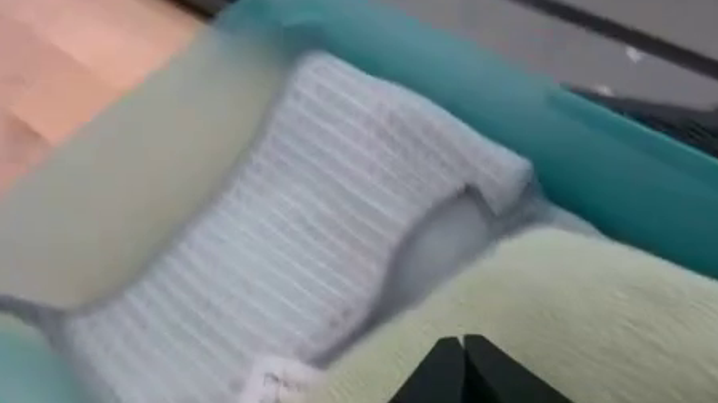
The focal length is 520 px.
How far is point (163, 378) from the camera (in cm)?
17.7
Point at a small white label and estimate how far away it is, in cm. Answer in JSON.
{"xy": [272, 383], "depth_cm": 16.7}
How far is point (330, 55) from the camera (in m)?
0.228
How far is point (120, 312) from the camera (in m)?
0.197
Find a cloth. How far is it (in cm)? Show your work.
Position in the image: (263, 287)
Edge pixels: (89, 391), (429, 102)
Apparent size = √((429 − 89)² + (391 − 102)²) = 446 px
True size ≈ 16.7 cm
Depth = focal length × true size ÷ apparent size = 520 × 16.7 ÷ 446 = 19.5 cm
